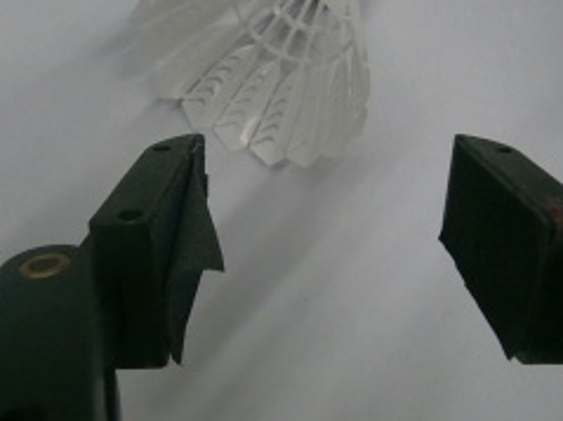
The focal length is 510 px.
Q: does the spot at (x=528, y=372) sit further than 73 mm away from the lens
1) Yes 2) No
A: 1)
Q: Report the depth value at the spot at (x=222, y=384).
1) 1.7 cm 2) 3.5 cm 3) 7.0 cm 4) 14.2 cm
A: 4)
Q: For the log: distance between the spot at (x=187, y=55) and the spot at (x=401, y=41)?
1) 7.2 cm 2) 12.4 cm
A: 1)
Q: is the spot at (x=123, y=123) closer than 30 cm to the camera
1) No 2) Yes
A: 2)
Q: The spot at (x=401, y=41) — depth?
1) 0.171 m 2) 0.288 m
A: 1)
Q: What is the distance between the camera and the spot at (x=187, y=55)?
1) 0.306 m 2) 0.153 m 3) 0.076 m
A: 2)
